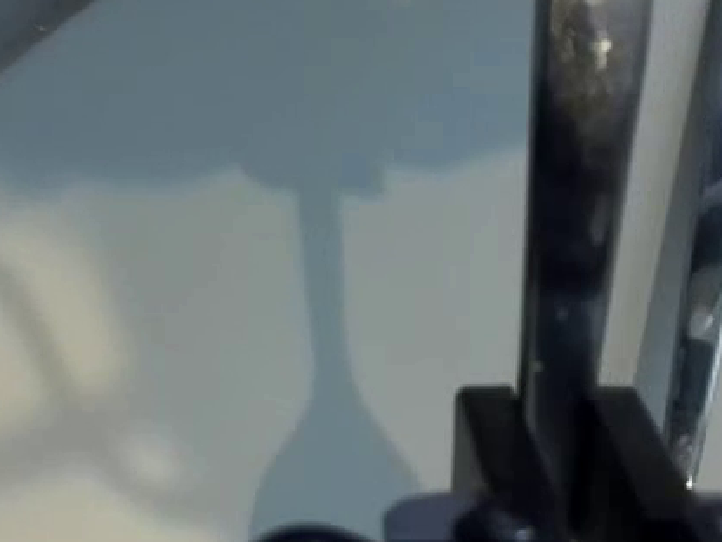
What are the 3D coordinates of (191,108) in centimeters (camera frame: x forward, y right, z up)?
(27.1, -3.6, 3.4)

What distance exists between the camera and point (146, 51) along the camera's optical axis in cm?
27.0

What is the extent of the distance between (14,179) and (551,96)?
0.159 m

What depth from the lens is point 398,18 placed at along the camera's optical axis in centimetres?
26.3

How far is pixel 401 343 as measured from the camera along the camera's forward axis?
0.892ft

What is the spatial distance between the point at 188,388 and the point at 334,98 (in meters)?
0.071

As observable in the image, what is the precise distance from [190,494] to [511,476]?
15.5cm

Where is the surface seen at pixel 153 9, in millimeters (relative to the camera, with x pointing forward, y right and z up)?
(269, -44, 55)

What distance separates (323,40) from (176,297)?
0.064 metres

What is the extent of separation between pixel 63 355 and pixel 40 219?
0.100ft

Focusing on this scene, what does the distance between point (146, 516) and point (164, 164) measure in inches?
3.14

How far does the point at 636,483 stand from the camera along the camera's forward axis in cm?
14.1

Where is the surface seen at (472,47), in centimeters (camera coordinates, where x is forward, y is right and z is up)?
(26.2, 2.2, 4.5)

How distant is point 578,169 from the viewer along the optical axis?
0.511ft

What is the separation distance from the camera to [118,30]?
27.1 cm

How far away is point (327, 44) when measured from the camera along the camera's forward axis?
10.45 inches

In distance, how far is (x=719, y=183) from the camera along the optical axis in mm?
258

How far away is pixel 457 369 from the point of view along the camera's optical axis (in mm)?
271
